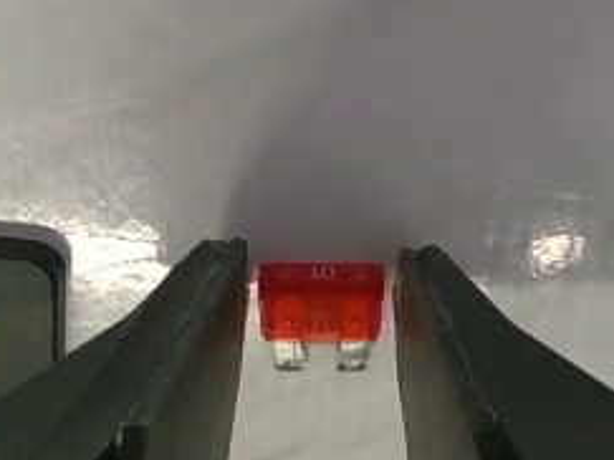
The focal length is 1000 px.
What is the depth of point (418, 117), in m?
0.143
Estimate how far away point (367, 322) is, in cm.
15.1
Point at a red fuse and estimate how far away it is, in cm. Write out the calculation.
Location: (312, 304)
Endpoints: (261, 317), (380, 317)
Size in pixels = 380 - 261 = 119 px
True size ≈ 1.8 cm
Distance = focal length · true size / size in pixels = 1000 · 1.8 / 119 = 15.1 cm
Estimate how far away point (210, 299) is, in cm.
11.5
